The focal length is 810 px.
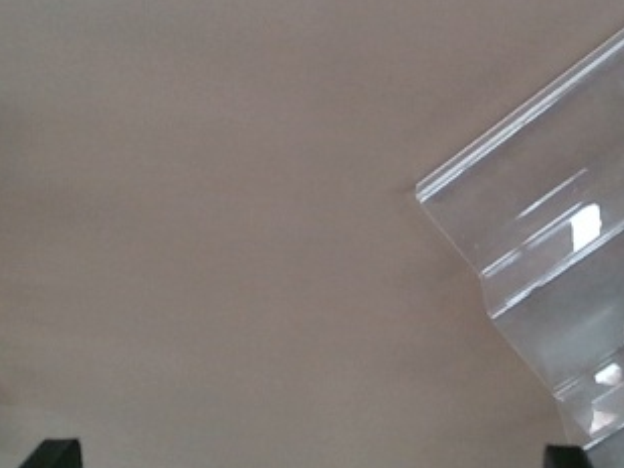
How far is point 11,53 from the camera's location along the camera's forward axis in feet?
1.932

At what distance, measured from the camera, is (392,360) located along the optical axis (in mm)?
638

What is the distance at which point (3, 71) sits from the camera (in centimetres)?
59.5

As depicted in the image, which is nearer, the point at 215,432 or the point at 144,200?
the point at 144,200

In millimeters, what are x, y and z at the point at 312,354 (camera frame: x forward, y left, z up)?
(646, -1, -95)

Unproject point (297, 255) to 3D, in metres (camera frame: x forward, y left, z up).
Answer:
(0.615, 0.010, -0.016)

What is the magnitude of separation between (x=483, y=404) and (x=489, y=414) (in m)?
0.011

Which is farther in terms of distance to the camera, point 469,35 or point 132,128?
point 132,128

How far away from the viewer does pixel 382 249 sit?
0.604m

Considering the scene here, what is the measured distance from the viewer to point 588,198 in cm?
56.5

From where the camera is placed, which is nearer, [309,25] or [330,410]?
[309,25]

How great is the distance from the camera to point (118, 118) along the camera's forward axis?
595 mm

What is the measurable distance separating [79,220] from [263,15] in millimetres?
216

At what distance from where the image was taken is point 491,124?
55.8 cm

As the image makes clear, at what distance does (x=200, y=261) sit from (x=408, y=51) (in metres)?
0.227

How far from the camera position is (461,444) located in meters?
0.660

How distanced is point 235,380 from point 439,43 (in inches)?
12.44

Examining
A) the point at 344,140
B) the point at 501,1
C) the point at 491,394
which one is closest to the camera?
the point at 501,1

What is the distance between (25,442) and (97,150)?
1.008ft

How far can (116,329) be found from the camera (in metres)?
0.664

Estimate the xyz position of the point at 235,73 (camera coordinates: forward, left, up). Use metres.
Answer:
(0.571, 0.055, 0.115)

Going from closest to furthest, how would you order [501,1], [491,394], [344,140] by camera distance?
[501,1] < [344,140] < [491,394]

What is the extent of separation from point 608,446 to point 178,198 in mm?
371
